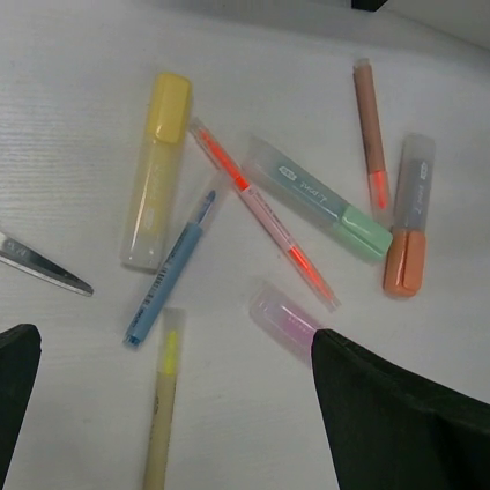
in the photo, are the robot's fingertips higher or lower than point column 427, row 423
Higher.
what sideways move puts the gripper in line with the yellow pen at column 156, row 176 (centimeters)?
Left 1.4 cm.
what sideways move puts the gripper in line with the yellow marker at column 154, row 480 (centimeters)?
Left 1.4 cm.
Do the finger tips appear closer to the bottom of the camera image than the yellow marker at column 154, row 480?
No.
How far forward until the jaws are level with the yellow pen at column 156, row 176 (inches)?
5.1 in.
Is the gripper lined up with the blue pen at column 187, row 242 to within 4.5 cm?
No.
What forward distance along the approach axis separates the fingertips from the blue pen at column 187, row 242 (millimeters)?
107 mm.
